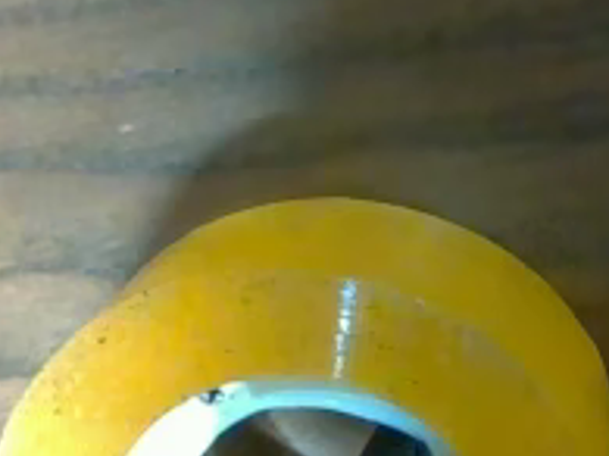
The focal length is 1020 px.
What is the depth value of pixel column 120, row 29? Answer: It's roughly 4.0 inches from the lens.
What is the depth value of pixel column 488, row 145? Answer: It's roughly 3.6 inches from the lens.
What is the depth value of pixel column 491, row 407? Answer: It's roughly 3.3 inches from the lens.
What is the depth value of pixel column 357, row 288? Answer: It's roughly 3.4 inches from the lens.
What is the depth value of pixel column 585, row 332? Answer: It's roughly 3.8 inches from the lens.
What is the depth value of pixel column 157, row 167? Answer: It's roughly 4.2 inches from the lens.
